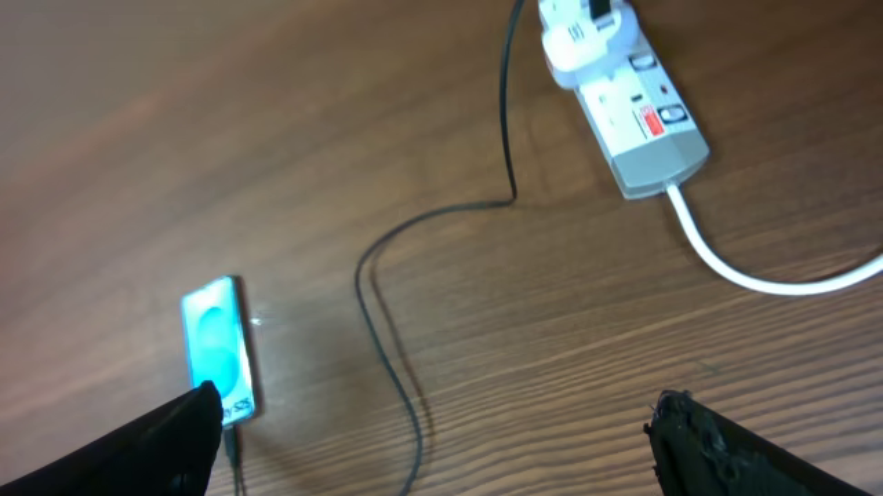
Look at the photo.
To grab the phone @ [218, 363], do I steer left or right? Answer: left
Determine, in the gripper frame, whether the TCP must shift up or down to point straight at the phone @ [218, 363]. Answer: down
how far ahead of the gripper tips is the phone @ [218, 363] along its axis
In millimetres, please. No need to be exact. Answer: 274
